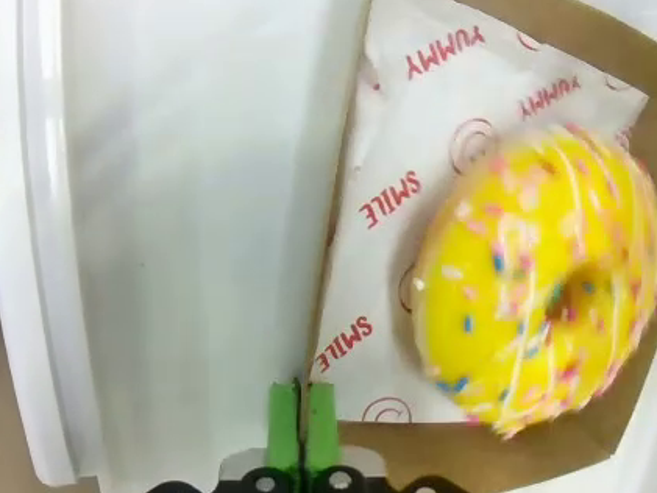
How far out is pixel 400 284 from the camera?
0.508 feet

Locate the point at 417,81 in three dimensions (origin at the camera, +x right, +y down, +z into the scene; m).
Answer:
(0.024, -0.043, 0.142)

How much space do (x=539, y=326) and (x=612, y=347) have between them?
28 millimetres

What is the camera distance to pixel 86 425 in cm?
12.3

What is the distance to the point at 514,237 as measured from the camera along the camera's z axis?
0.438ft

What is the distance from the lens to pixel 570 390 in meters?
0.146

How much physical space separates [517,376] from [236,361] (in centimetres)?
7.6

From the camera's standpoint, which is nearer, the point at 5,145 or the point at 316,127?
the point at 5,145

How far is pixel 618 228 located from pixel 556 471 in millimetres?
86

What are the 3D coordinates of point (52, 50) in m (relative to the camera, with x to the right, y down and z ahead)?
(-0.056, -0.040, 0.101)

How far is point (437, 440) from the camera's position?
0.542 ft

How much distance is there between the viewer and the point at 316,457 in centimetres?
10.9

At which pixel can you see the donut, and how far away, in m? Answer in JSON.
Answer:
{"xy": [546, 280], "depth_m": 0.136}

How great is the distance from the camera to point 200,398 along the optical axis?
0.149 metres

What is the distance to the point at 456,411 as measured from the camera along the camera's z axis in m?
0.171

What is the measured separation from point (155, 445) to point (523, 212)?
0.384ft

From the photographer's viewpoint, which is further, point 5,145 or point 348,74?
point 348,74

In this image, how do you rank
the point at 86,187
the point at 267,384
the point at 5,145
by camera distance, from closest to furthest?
the point at 5,145
the point at 86,187
the point at 267,384
